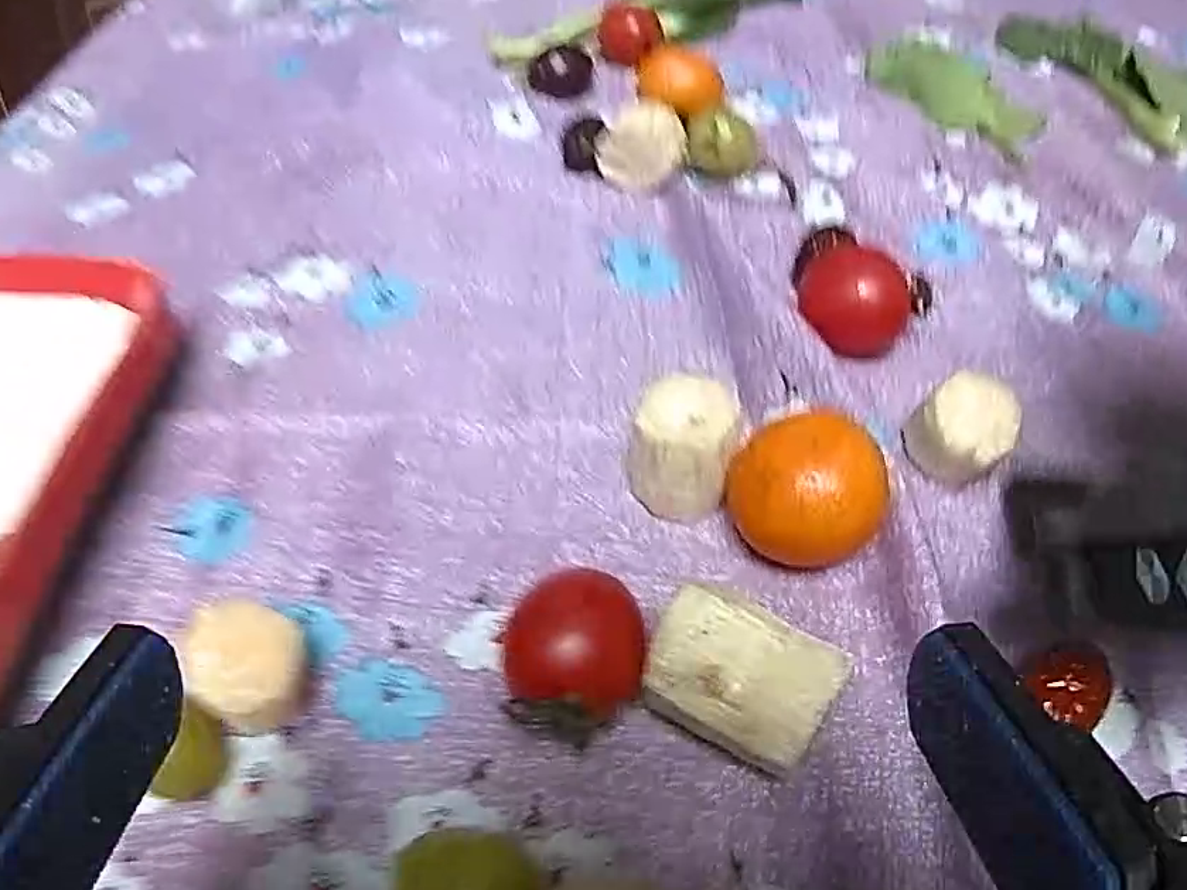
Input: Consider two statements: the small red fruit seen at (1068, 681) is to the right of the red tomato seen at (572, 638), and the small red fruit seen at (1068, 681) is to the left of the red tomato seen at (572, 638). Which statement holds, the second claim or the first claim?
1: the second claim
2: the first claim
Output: 2
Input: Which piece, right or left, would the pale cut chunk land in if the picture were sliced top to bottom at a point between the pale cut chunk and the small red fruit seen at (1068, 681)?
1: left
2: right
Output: 1
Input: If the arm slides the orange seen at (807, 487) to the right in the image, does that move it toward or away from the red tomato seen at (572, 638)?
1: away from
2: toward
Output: 1
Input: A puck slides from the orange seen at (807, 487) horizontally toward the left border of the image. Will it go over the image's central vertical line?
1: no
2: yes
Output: 2
